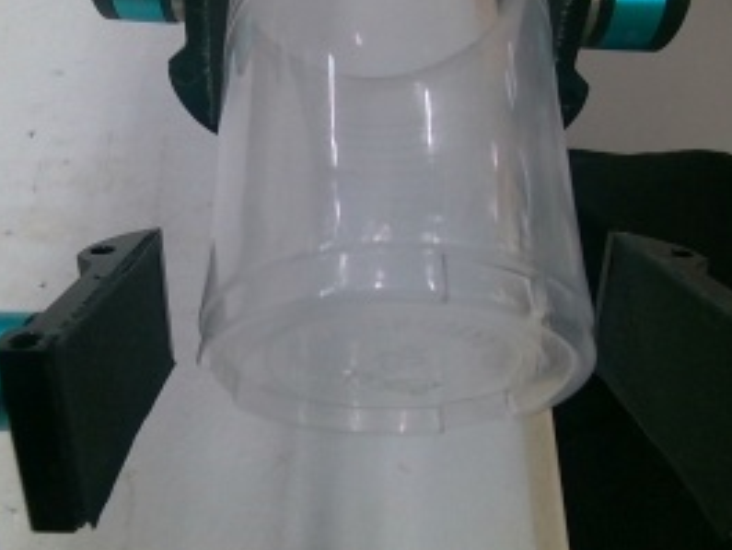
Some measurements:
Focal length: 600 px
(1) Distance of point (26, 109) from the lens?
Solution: I'd estimate 24.7cm.
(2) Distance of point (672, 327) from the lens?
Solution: I'd estimate 8.6cm.
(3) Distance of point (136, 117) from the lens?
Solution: I'd estimate 25.2cm.
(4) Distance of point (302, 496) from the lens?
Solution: I'd estimate 21.1cm.
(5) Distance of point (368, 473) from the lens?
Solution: I'd estimate 21.7cm.
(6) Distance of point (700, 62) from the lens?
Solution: I'd estimate 103.9cm.
